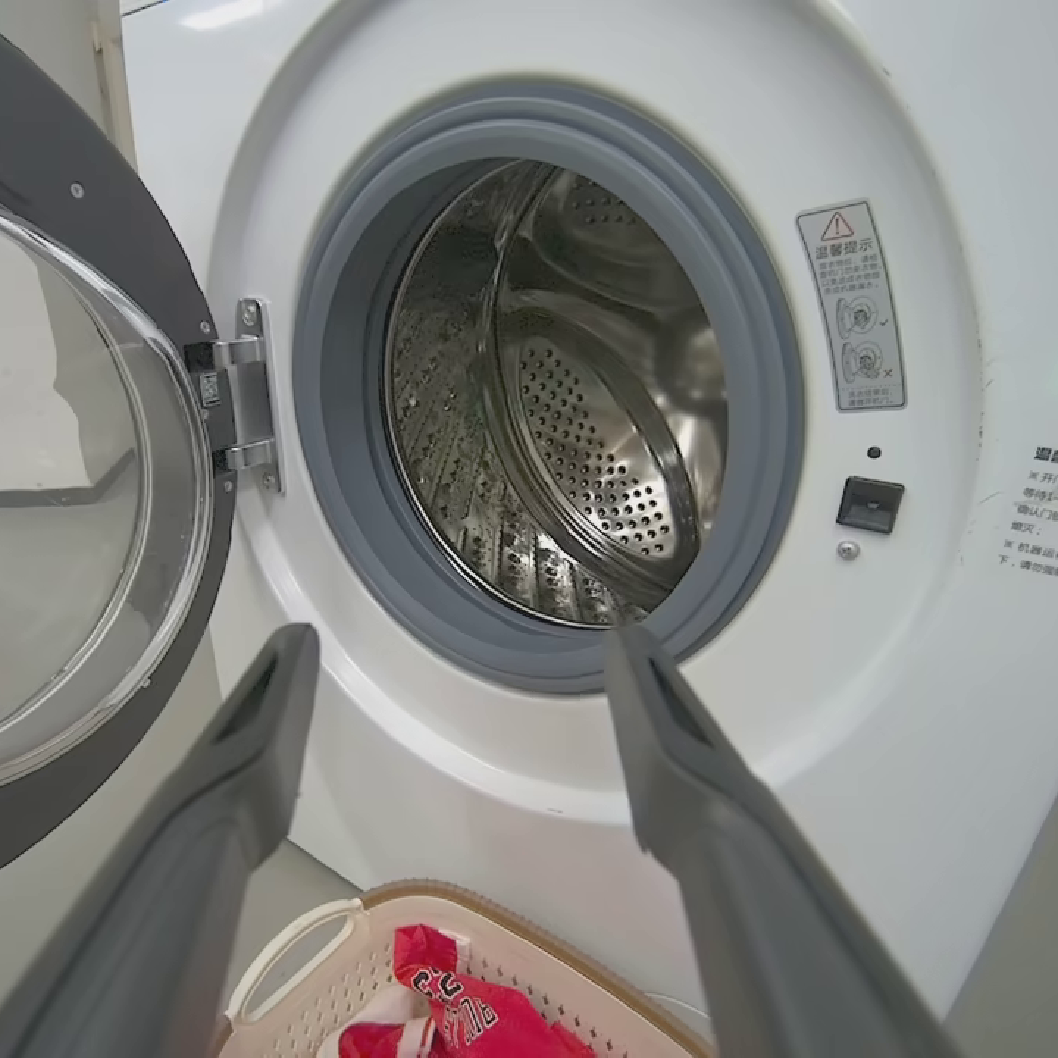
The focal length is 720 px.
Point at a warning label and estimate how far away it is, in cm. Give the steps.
Position in the image: (833, 229)
Edge pixels: (833, 208), (878, 407)
Size in the image = sqrt((878 - 833)^2 + (407 - 208)^2) = 204 px
True size: about 8.1 cm
Distance = focal length * true size / size in the image = 720 * 8.1 / 204 = 28.6 cm
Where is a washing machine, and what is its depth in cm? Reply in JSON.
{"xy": [560, 413], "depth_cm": 74.4}
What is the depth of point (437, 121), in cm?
36.8
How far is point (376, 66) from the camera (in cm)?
38.3
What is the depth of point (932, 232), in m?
0.253
